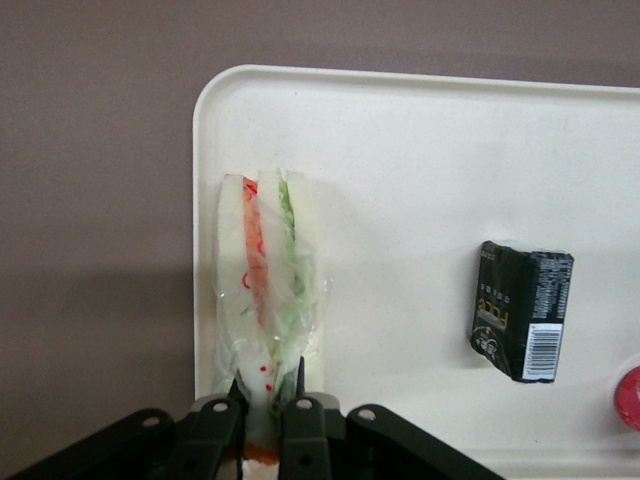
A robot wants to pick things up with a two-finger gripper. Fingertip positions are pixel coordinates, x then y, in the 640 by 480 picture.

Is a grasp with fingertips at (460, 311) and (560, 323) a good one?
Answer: Yes

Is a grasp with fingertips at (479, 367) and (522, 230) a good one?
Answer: Yes

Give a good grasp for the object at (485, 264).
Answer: [[453, 300], [570, 309]]

